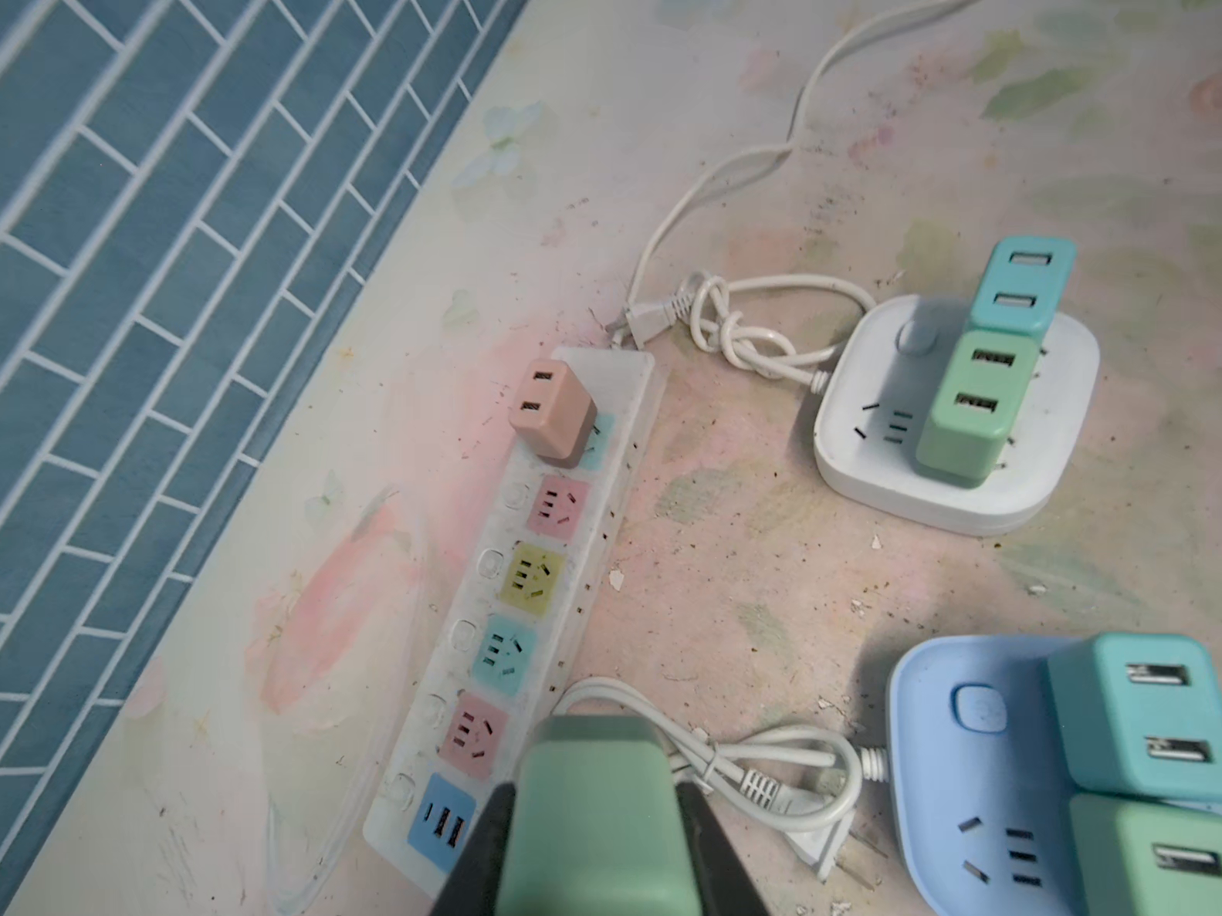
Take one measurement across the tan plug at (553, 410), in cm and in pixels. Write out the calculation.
Real size ≈ 4.7 cm
Edges: (514, 397), (592, 424)
Size in the image = √((592 - 514)² + (424 - 397)²) = 83 px
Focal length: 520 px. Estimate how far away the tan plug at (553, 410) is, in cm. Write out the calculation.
Distance = focal length × real size / size in the image = 520 × 4.7 / 83 = 29.4 cm
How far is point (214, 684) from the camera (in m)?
0.433
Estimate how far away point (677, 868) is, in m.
0.066
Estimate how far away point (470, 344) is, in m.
0.443
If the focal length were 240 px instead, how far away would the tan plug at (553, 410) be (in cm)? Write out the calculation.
Distance = focal length × real size / size in the image = 240 × 4.7 / 83 = 13.6 cm
